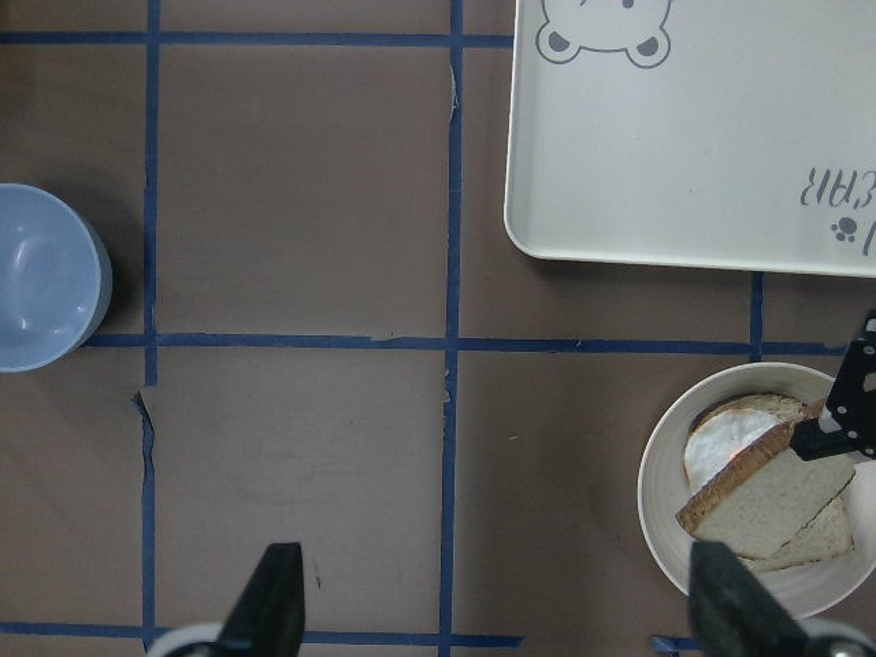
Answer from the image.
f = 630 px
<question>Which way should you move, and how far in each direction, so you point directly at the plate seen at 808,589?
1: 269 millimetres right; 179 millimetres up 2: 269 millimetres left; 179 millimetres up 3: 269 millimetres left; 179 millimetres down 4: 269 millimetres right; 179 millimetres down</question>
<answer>4</answer>
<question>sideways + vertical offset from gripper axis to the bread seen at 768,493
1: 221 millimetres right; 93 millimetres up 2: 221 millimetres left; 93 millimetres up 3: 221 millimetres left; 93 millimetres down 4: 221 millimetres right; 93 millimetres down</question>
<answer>4</answer>
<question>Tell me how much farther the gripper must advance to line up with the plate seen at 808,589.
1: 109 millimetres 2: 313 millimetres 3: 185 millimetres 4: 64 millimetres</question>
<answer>2</answer>
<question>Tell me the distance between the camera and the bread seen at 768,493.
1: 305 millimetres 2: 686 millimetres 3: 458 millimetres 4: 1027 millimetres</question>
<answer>3</answer>
